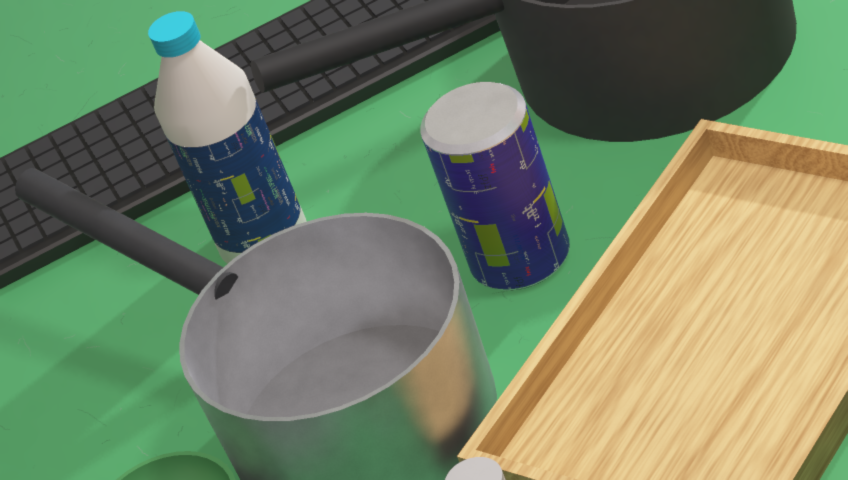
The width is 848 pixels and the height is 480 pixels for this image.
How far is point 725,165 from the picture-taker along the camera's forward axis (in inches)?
58.20

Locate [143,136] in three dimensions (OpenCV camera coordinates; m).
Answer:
(-0.202, -0.074, 1.662)

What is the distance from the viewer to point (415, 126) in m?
1.604

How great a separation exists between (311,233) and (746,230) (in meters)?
0.268

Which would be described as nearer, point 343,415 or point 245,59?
point 343,415

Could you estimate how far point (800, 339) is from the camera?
134.6cm

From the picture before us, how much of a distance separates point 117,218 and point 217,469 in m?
0.174

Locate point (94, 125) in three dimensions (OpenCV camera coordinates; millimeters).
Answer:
(-240, -83, 1684)

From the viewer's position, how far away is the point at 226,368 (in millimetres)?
1407

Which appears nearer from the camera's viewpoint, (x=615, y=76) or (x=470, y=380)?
(x=470, y=380)

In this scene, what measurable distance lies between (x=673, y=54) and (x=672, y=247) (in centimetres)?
13.0

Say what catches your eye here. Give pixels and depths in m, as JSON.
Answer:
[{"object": "bottle", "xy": [220, 140], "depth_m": 1.468}, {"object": "can", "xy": [496, 185], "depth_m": 1.390}]

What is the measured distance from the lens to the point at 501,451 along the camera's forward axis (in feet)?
4.410

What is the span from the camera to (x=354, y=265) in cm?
142.3

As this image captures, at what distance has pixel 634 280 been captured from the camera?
142.3cm

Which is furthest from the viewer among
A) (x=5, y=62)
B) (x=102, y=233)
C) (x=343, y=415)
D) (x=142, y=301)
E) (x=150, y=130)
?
(x=5, y=62)

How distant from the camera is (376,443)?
129.7cm

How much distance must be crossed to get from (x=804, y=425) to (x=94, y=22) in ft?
2.484
